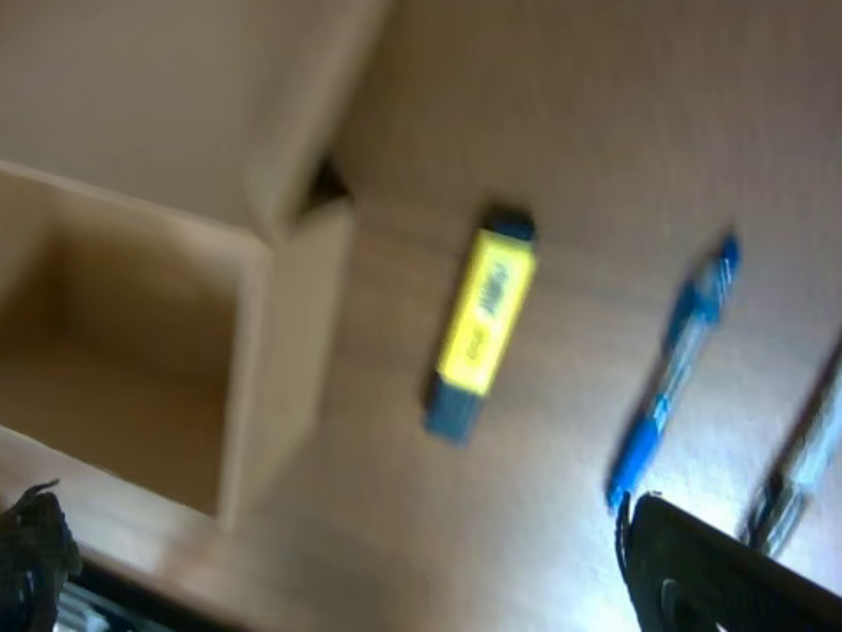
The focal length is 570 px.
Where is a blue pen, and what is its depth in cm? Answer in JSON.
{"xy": [695, 316], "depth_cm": 25.1}
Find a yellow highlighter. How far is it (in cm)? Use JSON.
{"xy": [500, 265], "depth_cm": 26.1}
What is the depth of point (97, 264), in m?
0.354
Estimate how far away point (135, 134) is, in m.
0.230
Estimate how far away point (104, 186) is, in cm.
22.2
